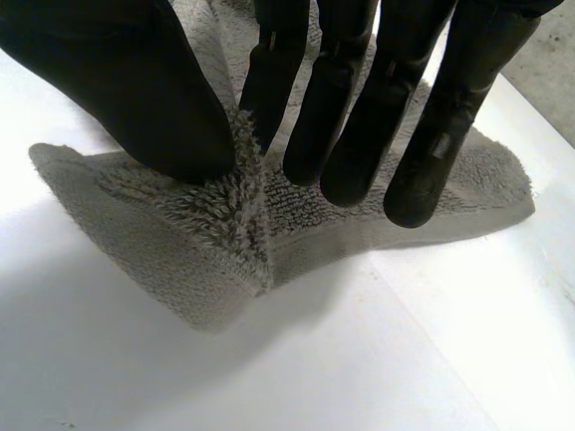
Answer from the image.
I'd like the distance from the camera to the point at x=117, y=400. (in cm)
10.9 centimeters.
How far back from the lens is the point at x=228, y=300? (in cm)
13.9 centimeters.
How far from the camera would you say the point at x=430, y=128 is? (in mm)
111 millimeters.
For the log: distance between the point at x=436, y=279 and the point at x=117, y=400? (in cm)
16.9 centimeters.
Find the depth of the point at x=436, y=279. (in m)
0.216 meters.
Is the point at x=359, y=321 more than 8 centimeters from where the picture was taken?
Yes.
